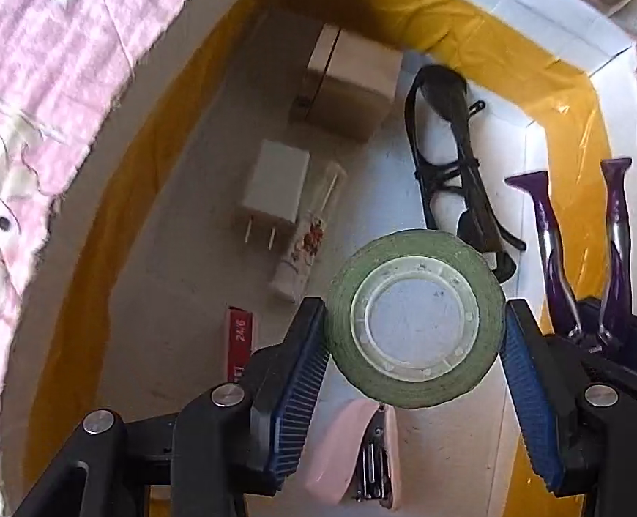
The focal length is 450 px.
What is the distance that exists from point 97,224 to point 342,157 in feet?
0.546

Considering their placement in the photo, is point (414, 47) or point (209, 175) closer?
point (209, 175)

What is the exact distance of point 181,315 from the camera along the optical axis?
0.222 m

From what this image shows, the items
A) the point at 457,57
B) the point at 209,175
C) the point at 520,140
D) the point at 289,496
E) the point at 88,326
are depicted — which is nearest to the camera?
the point at 88,326

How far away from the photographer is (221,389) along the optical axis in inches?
3.55

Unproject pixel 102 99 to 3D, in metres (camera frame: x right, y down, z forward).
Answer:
(-0.134, -0.088, 0.238)

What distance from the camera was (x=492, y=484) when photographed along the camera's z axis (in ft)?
0.766

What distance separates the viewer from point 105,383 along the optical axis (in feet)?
0.667

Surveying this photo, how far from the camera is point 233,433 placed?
0.263 feet

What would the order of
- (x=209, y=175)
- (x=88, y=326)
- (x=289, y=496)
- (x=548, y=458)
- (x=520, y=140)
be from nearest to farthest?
(x=548, y=458)
(x=88, y=326)
(x=289, y=496)
(x=209, y=175)
(x=520, y=140)

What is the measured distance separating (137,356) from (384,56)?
8.27 inches

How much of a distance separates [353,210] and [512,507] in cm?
20.0

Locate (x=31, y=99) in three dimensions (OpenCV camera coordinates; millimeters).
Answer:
(-182, -85, 224)

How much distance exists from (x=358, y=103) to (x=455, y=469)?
215mm

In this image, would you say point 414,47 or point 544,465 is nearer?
point 544,465

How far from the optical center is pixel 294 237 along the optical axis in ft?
0.772

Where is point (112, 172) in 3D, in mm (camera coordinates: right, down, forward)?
(-66, -24, 131)

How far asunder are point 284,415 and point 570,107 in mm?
285

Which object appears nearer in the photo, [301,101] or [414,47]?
[301,101]

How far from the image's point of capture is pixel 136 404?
20.4cm

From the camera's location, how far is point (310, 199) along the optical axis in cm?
25.2

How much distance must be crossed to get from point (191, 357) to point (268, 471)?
0.505 ft

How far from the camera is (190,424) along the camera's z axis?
79mm
